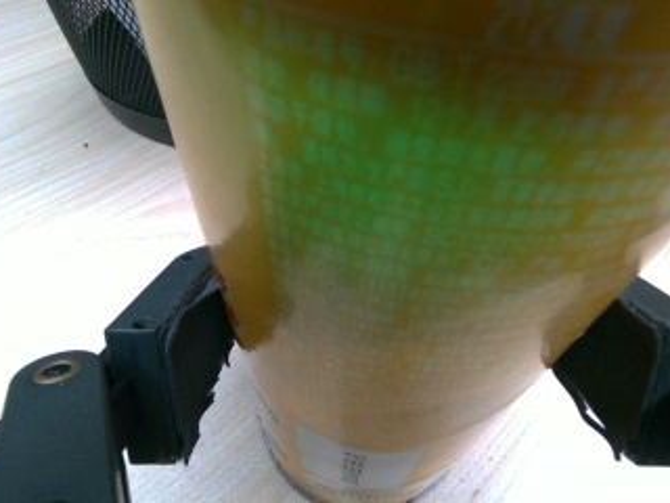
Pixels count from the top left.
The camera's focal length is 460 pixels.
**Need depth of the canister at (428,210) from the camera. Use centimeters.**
Approximately 3.9 cm.

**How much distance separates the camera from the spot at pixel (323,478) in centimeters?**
Approximately 9.5 cm.

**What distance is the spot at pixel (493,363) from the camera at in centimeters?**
Approximately 6.0 cm.

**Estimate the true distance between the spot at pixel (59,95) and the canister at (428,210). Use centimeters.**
Approximately 29.6 cm.

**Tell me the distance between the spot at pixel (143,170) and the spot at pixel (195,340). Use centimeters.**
Approximately 17.7 cm.

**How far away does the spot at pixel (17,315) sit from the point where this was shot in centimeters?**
Approximately 18.2 cm.

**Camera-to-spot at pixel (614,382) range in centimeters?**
Approximately 7.5 cm.

